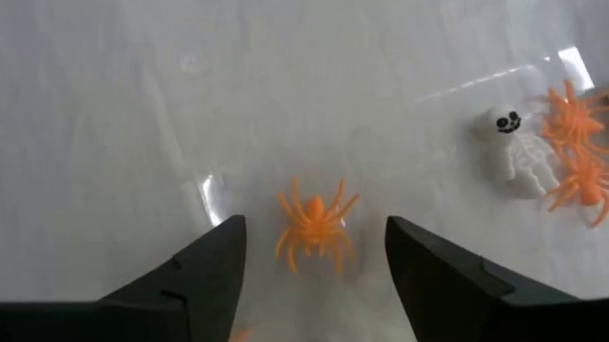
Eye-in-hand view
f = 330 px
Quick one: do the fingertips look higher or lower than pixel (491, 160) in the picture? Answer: lower
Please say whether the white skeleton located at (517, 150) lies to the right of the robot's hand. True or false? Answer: true
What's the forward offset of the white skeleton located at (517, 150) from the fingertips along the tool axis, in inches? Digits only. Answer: 0.5
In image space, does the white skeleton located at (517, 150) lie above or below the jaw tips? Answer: above
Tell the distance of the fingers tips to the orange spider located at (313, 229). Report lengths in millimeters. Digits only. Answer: 5
